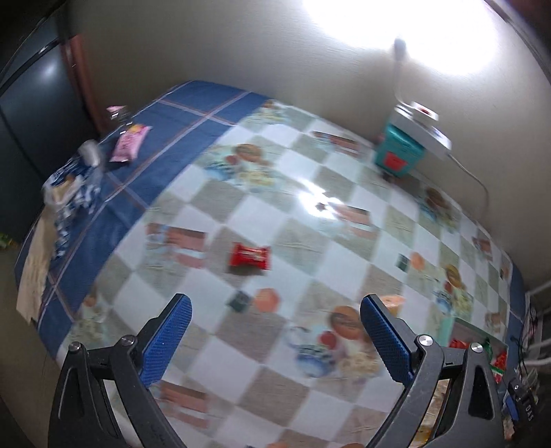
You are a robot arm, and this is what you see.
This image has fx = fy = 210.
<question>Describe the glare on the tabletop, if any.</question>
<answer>A small bright reflection near the middle.</answer>
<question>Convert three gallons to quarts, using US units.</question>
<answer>Three US gallons is 12 quarts.</answer>
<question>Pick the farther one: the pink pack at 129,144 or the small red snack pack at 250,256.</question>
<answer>pink pack</answer>
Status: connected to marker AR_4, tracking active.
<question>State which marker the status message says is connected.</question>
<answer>AR_4</answer>
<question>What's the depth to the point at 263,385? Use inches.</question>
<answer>7.7</answer>
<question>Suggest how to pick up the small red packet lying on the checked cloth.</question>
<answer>Grip it gently by its opposite edges.</answer>
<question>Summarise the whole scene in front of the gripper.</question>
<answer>A table is covered with a checked cloth printed with fruit-like pictures and edged in blue. A few small packets lie on it, with a teal and white object with a cable near the back and a container of items at the lower right. Two dark gripper fingers reach in from the bottom.</answer>
